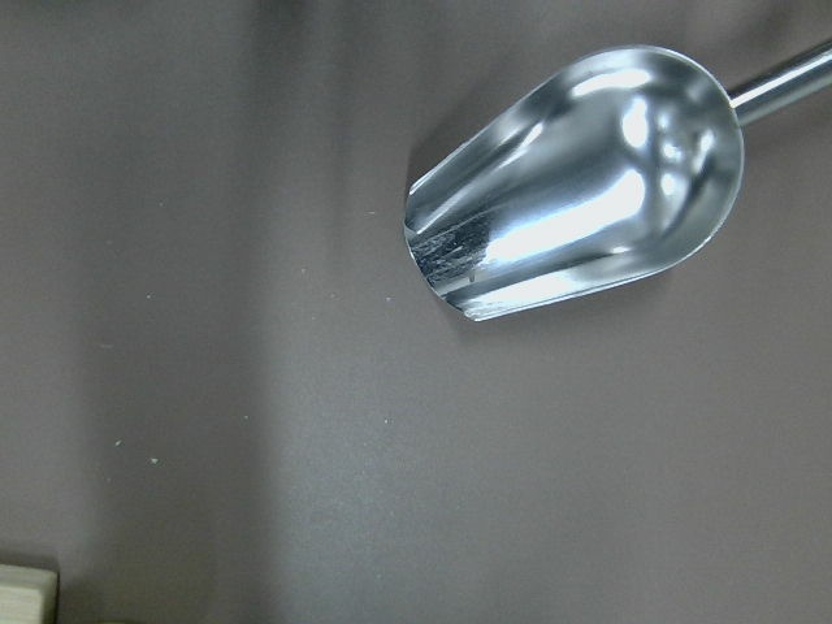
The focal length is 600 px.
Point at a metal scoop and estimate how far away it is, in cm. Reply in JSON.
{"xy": [579, 182], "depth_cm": 27.5}
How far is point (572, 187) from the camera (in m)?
0.275
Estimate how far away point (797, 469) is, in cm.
33.1
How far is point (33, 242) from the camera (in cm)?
28.3
